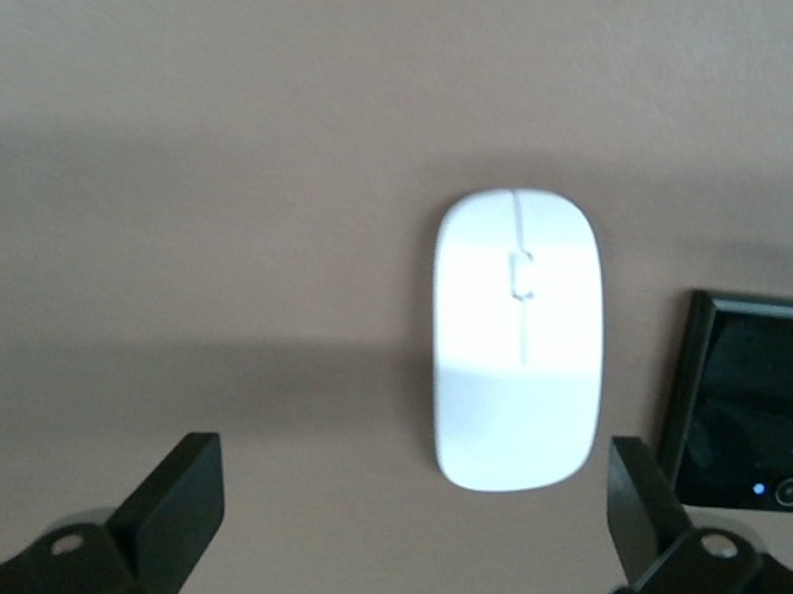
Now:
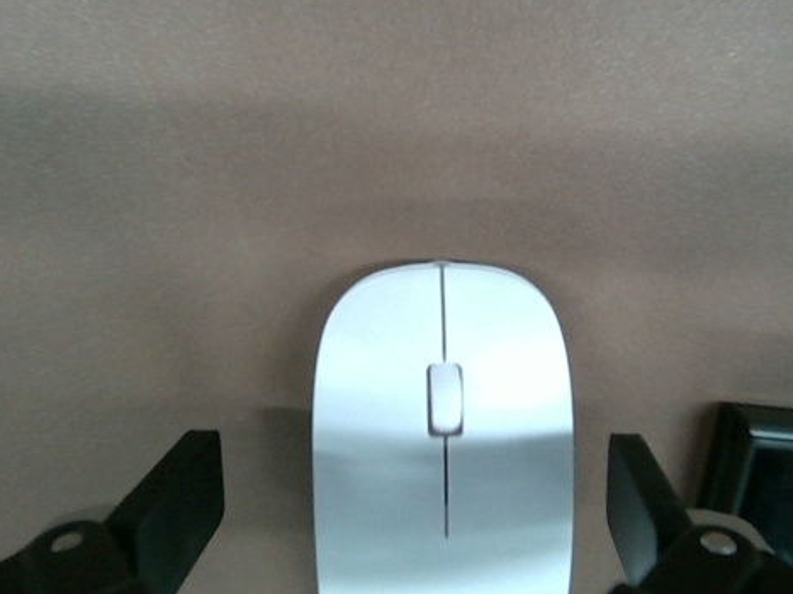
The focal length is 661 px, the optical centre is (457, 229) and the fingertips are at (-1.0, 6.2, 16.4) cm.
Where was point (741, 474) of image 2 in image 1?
[706, 331]
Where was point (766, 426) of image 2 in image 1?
[723, 299]
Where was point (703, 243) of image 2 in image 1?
[681, 181]
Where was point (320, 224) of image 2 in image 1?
[430, 168]
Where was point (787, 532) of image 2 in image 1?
[736, 366]
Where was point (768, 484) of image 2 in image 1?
[724, 335]
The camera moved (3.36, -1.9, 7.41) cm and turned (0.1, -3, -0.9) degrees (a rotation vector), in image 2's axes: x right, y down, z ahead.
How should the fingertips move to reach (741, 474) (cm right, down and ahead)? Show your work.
Same point in image 1: (706, 331)
Lens distortion: small
Without the rotation = (706, 331) rotated by (-0.1, 3, 0.9) degrees = (745, 339)
Parallax in y = 339 - 474 = -135 px
Pixels from centre = 339 - 229 = 110 px
Depth = (focal length · move down - pixels from centre · move ahead) / parallax = (661 · (-1.9) - 110 · 7.41) / (-135) = (-1255.9 - 815.1) / (-135) = -2071 / (-135) = 15.3 cm
Right of the camera = (x - centre x) · depth / focal length = (741 - 457) · 15.3 / 661 = 6.6 cm
Down from the camera = (y - centre y) · depth / focal length = (474 - 229) · 15.3 / 661 = 5.7 cm
Offset = (right, down, depth) - fingertips = (6.6, 5.7, 15.3) - (-1.0, 6.2, 16.4) = (7.6, -0.5, -1.1) cm
Would closing now pinch that exact spot? no
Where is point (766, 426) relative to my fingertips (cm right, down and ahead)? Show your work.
Same point in image 1: (723, 299)
Lens distortion: small
Without the rotation = (723, 299) rotated by (-0.1, 3, 0.9) degrees = (763, 306)
Parallax in y = 306 - 426 = -120 px
Pixels from centre = 306 - 229 = 77 px
Depth = (focal length · move down - pixels from centre · move ahead) / parallax = (661 · (-1.9) - 77 · 7.41) / (-120) = (-1255.9 - 570.57) / (-120) = -1826.47 / (-120) = 15.2 cm
Right of the camera = (x - centre x) · depth / focal length = (766 - 457) · 15.2 / 661 = 7.1 cm
Down from the camera = (y - centre y) · depth / focal length = (426 - 229) · 15.2 / 661 = 4.5 cm
Offset = (right, down, depth) - fingertips = (7.1, 4.5, 15.2) - (-1.0, 6.2, 16.4) = (8.1, -1.7, -1.2) cm
Would closing now pinch that exact spot? no
